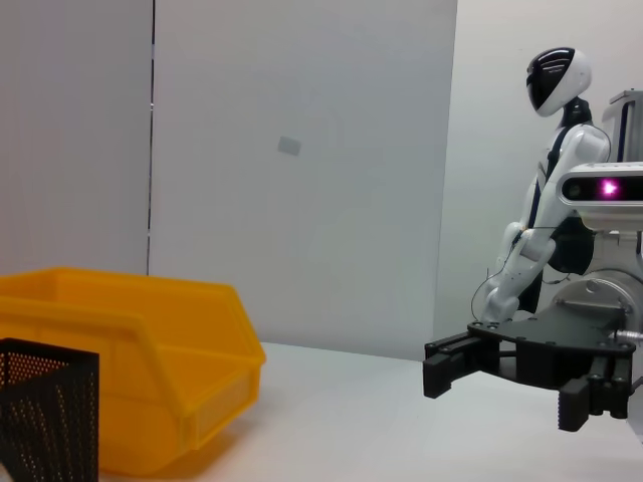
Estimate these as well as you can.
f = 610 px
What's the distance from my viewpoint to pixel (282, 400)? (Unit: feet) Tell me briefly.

The camera sees pixel (282, 400) at a depth of 2.0 feet.

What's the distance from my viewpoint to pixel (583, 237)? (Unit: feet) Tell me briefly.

The camera sees pixel (583, 237) at a depth of 6.2 feet.

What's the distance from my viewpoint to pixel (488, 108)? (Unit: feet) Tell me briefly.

The camera sees pixel (488, 108) at a depth of 8.1 feet.

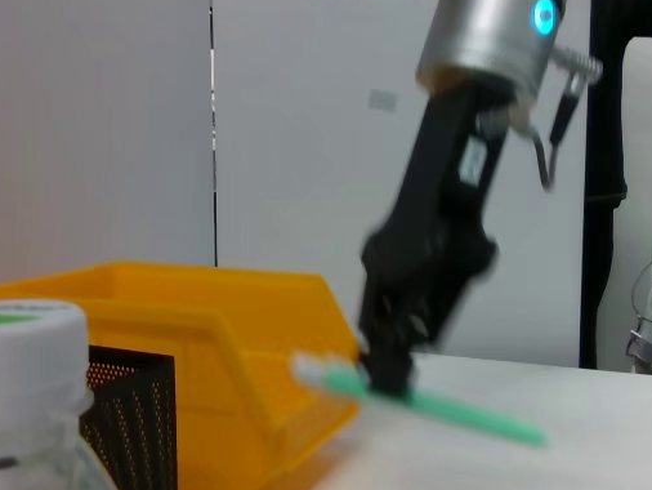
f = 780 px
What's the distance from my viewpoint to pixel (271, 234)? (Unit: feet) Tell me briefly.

The camera sees pixel (271, 234) at a depth of 2.9 feet.

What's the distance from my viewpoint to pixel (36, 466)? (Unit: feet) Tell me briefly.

The camera sees pixel (36, 466) at a depth of 0.5 feet.

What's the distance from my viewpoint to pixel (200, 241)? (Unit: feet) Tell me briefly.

The camera sees pixel (200, 241) at a depth of 2.9 feet.

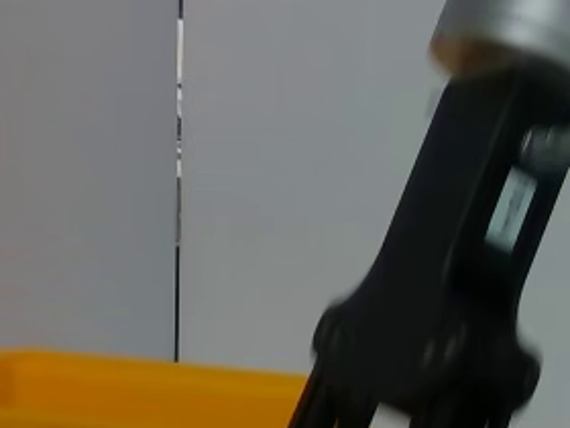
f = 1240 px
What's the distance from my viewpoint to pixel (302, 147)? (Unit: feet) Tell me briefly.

The camera sees pixel (302, 147) at a depth of 2.9 feet.

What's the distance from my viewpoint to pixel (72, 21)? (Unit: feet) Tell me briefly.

The camera sees pixel (72, 21) at a depth of 2.6 feet.

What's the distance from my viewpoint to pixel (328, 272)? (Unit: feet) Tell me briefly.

The camera sees pixel (328, 272) at a depth of 2.8 feet.

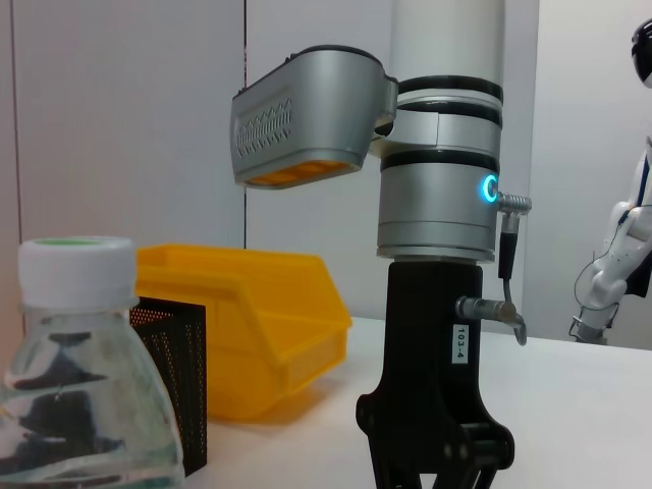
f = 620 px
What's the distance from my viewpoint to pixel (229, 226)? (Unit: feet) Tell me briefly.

The camera sees pixel (229, 226) at a depth of 2.9 feet.

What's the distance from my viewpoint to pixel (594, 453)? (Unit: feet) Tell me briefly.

The camera sees pixel (594, 453) at a depth of 1.5 feet.

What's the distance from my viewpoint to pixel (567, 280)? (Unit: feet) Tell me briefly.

The camera sees pixel (567, 280) at a depth of 8.1 feet.

